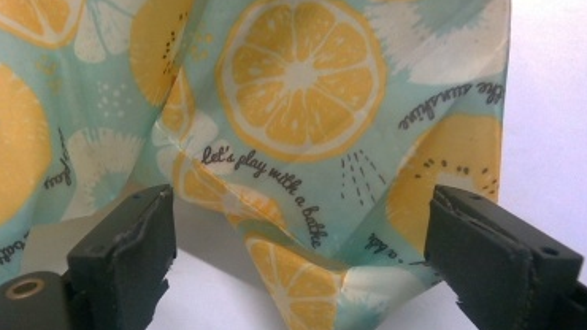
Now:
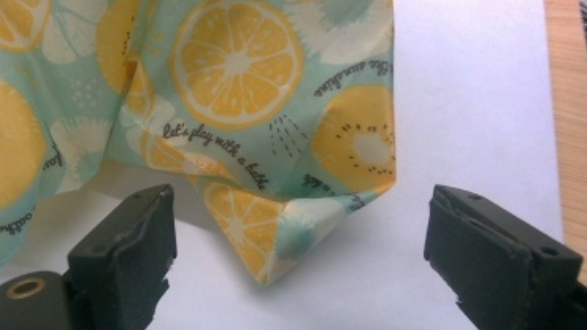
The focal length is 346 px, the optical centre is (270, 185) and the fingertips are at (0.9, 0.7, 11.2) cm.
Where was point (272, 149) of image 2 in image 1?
[340, 192]
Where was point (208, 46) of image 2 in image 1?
[265, 53]
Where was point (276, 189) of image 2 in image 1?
[335, 248]
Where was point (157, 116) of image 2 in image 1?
[196, 135]
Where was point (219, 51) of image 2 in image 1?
[279, 60]
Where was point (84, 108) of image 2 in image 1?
[110, 118]
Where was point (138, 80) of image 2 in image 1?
[177, 89]
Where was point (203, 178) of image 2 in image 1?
[246, 223]
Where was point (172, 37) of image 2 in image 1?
[222, 38]
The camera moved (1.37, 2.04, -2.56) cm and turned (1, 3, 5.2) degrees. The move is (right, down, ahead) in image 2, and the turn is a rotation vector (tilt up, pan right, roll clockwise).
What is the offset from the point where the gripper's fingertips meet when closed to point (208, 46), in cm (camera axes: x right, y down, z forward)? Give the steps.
In image 1: (265, 53)
Lens distortion: small
Corrected for the turn = (265, 53) rotated by (-1, -3, -5.2) degrees = (235, 61)
Parallax in x = 235 - 208 = 27 px
Pixels from centre = 235 - 270 = -35 px
Depth = (focal length * move right - pixels from centre * move ahead) / parallax = (346 * 1.37 - (-35) * (-2.56)) / 27 = (474.02 - 89.6) / 27 = 384.42 / 27 = 14.2 cm
Right of the camera = (x - centre x) * depth / focal length = (208 - 270) * 14.2 / 346 = -2.5 cm
Down from the camera = (y - centre y) * depth / focal length = (46 - 185) * 14.2 / 346 = -5.7 cm
Offset = (right, down, depth) - fingertips = (-2.5, -5.7, 14.2) - (0.9, 0.7, 11.2) = (-3.4, -6.4, 3.0) cm
Between the fingers? no
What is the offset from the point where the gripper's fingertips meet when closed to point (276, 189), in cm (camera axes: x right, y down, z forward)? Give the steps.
In image 1: (335, 248)
Lens distortion: small
Corrected for the turn = (335, 248) rotated by (-1, -3, -5.2) degrees = (322, 248)
Parallax in y = 248 - 189 = 59 px
Pixels from centre = 248 - 185 = 63 px
Depth = (focal length * move down - pixels from centre * move ahead) / parallax = (346 * 2.04 - 63 * (-2.56)) / 59 = (705.84 - (-161.28)) / 59 = 867.12 / 59 = 14.7 cm
Right of the camera = (x - centre x) * depth / focal length = (276 - 270) * 14.7 / 346 = 0.3 cm
Down from the camera = (y - centre y) * depth / focal length = (189 - 185) * 14.7 / 346 = 0.2 cm
Offset = (right, down, depth) - fingertips = (0.3, 0.2, 14.7) - (0.9, 0.7, 11.2) = (-0.6, -0.5, 3.5) cm
Between the fingers? no
